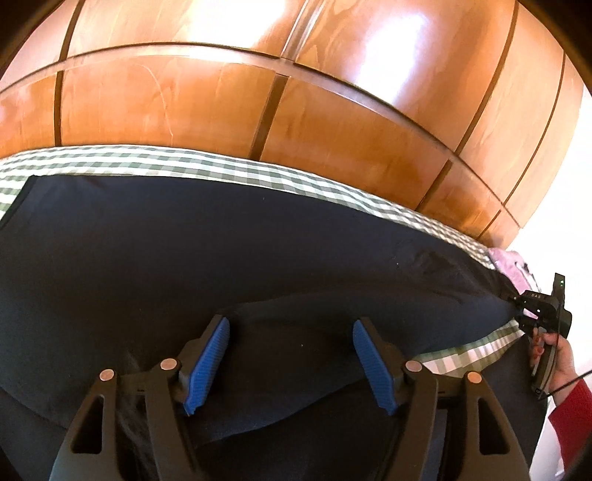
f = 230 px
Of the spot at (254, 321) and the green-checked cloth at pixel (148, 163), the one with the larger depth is the green-checked cloth at pixel (148, 163).
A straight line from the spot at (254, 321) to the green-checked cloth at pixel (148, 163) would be 23.8cm long.
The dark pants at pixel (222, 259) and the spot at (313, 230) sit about 8.7cm from each other.
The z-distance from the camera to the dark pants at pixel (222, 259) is 15.1cm.
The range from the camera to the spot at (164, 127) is 26.5cm.
